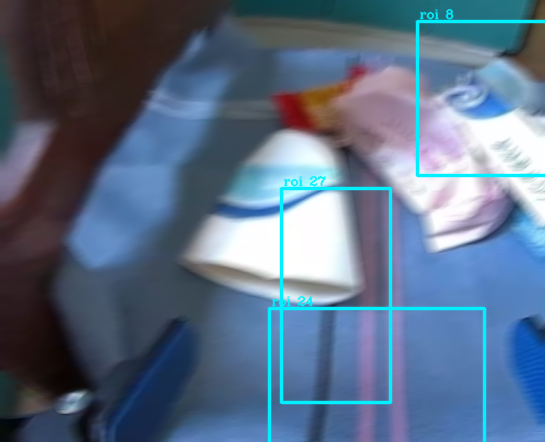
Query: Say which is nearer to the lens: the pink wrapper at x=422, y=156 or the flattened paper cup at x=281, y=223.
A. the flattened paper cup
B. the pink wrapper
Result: A.
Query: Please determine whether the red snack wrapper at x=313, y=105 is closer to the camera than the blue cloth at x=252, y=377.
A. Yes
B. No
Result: B.
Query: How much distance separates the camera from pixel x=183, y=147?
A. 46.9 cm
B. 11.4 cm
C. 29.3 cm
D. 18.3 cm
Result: C.
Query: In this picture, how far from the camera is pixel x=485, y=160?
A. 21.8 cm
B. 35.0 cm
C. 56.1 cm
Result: A.
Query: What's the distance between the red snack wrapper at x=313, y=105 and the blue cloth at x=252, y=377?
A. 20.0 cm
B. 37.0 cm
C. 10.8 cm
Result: A.
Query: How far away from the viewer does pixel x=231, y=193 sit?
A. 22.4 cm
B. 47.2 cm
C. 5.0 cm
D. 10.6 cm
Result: A.
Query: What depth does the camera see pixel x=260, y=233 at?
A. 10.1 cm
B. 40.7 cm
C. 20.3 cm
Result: C.
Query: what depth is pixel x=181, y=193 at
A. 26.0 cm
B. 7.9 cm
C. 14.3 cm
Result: A.
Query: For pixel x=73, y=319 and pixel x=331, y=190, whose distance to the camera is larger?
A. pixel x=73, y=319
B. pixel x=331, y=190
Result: B.
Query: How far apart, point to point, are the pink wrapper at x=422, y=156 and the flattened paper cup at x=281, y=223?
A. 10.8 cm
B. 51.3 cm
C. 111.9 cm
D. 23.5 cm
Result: A.
